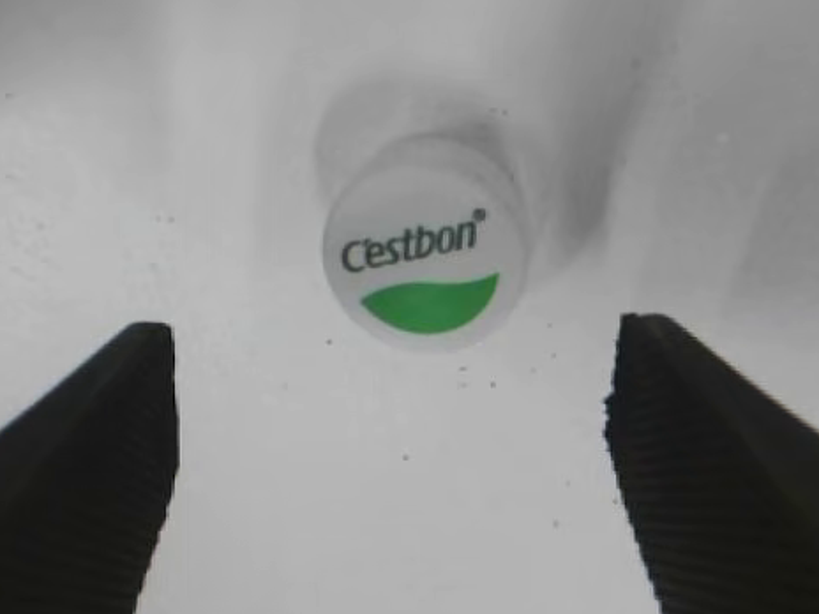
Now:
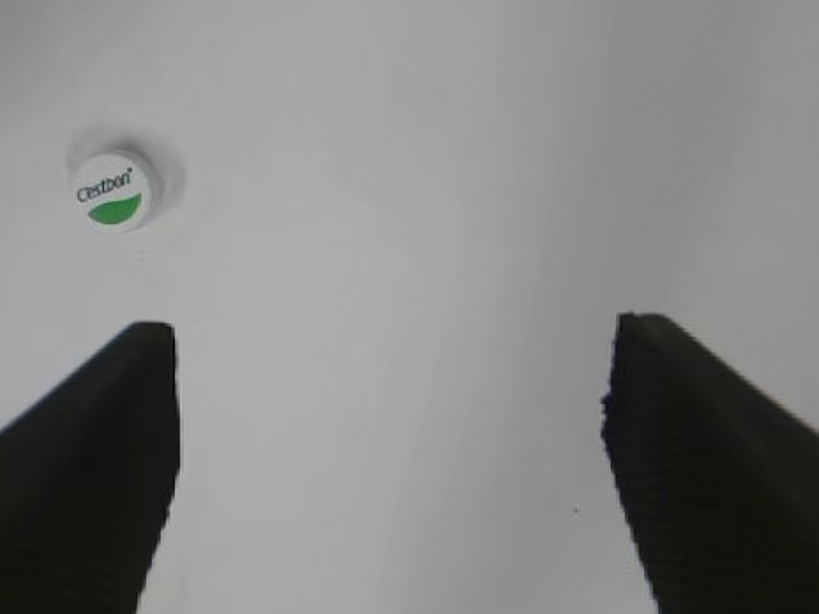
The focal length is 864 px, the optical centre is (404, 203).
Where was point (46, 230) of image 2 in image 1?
[255, 292]
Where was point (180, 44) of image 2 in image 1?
out of view
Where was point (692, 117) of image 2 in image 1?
out of view
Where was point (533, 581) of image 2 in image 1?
out of view
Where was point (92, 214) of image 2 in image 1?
[373, 303]
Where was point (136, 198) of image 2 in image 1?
[488, 284]
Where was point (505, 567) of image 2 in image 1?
out of view
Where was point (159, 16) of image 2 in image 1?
out of view
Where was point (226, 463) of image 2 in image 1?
out of view
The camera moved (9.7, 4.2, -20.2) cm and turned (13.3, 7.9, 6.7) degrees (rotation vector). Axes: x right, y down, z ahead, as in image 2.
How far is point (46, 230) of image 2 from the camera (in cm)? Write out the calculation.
In image 1: (255, 292)
Lens distortion: small
Corrected for the turn = (255, 292) rotated by (-13.3, -7.9, -6.7) degrees = (141, 537)
Shift in y = 537 - 230 = 307 px
Pixels from centre = 537 - 203 = 334 px
Depth = (focal length * move down - pixels from centre * move ahead) / shift = (864 * 4.2 - 334 * (-20.2)) / 307 = (3628.8 - (-6746.8)) / 307 = 10375.6 / 307 = 33.8 cm
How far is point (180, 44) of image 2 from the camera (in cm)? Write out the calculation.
In image 1: out of view, so can't triangulate
Estimated depth ~ 32.3 cm
